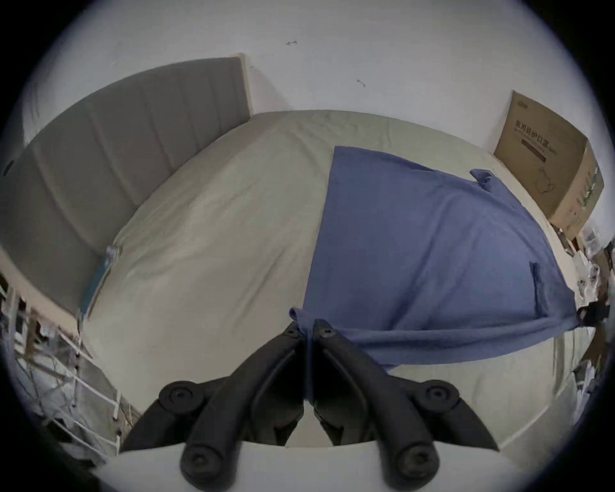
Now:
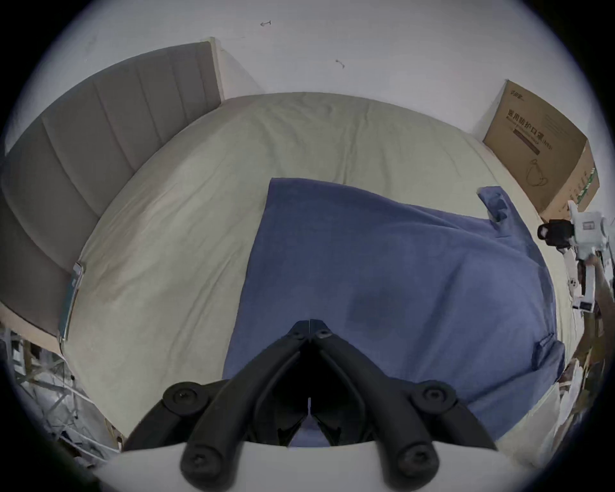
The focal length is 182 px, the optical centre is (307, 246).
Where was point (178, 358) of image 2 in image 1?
[232, 332]
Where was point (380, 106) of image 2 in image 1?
[399, 124]
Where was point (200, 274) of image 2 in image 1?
[259, 255]
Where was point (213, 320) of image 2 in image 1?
[273, 294]
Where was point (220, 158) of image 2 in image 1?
[264, 163]
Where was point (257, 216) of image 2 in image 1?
[309, 210]
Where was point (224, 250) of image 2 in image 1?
[281, 236]
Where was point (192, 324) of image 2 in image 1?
[250, 299]
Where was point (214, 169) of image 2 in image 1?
[261, 172]
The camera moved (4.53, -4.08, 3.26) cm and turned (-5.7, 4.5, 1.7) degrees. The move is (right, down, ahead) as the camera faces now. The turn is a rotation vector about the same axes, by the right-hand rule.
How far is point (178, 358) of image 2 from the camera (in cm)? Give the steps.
Match in image 1: (232, 332)
Lens distortion: too large to triangulate
Depth by eye ≈ 13.5 cm
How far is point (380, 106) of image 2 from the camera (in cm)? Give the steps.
Match in image 1: (399, 124)
Lens distortion: too large to triangulate
Depth by eye ≈ 57.0 cm
